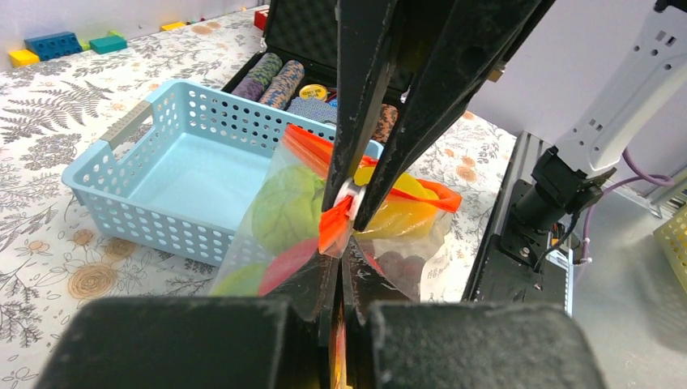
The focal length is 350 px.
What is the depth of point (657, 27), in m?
0.327
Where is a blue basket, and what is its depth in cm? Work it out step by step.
Location: (168, 196)
Edges: (122, 238), (248, 101)
Span in pixels = sqrt((248 - 122)^2 + (238 - 101)^2) = 186 px
True span ≈ 21.8 cm
Depth = focal length * true span / span in pixels = 350 * 21.8 / 186 = 41.0 cm
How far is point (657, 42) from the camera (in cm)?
33.0
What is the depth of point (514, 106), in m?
0.785
